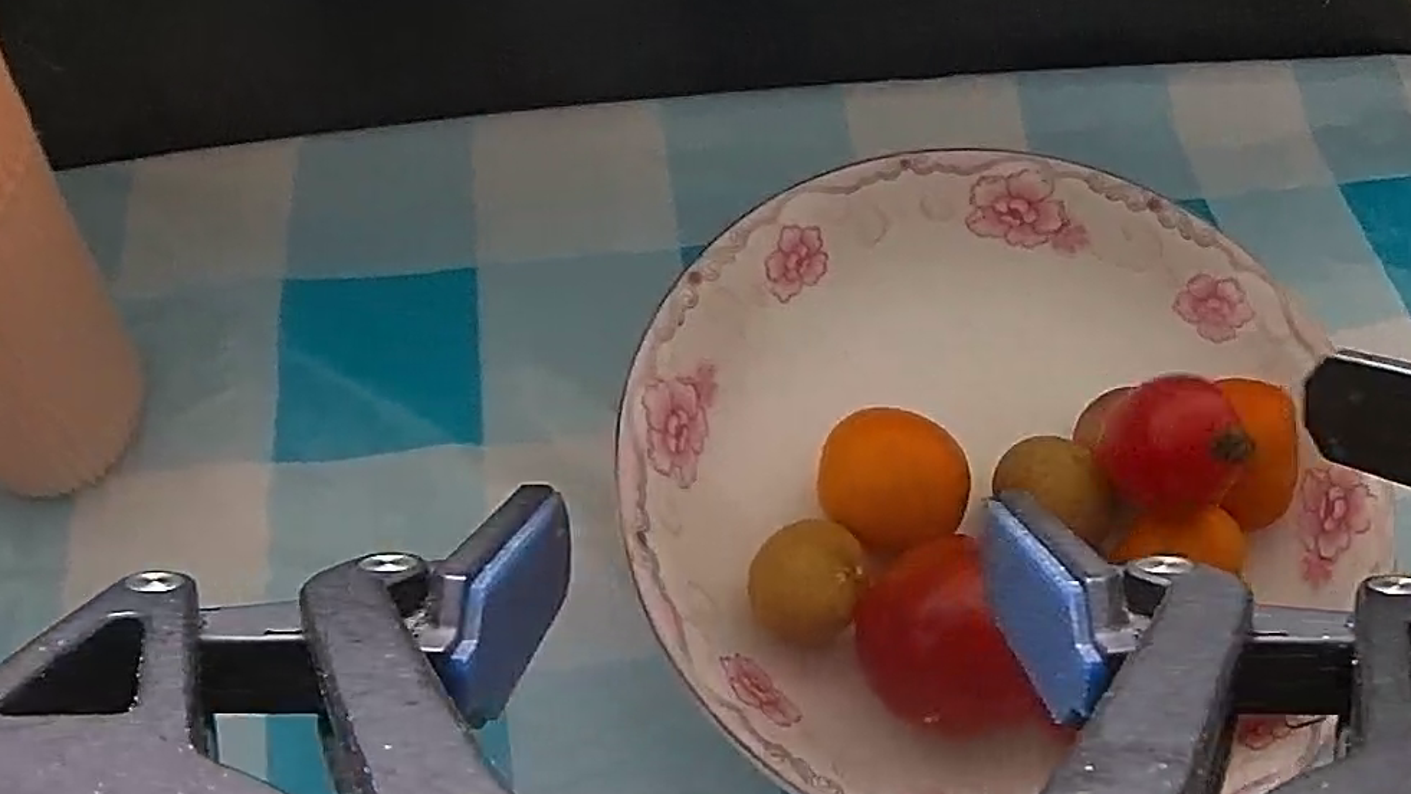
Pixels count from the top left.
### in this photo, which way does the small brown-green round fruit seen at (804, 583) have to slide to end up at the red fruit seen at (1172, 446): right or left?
right

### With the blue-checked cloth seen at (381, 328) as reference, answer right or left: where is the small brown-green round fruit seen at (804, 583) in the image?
right

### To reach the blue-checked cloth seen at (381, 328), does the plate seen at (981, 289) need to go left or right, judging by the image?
left

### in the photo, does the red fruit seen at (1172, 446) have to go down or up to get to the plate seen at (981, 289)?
up

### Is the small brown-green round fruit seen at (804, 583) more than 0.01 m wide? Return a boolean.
True

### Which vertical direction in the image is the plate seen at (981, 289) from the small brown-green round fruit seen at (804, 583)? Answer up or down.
up

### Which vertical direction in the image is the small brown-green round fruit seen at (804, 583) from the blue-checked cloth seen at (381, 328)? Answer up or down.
down

